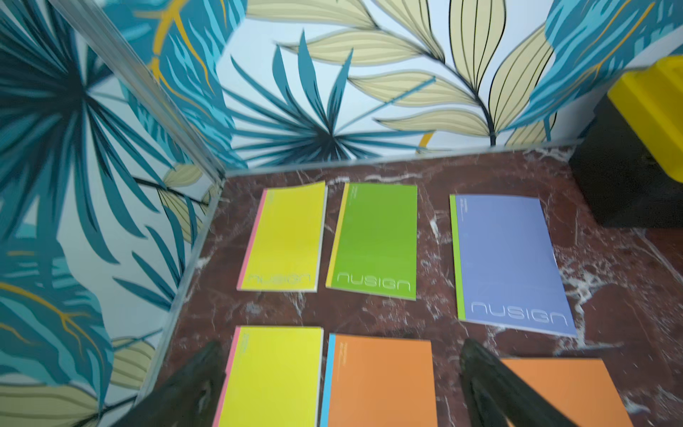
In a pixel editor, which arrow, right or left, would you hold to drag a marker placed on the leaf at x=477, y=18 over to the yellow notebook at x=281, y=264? Left.
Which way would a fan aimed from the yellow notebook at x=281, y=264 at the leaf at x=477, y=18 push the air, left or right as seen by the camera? Right.
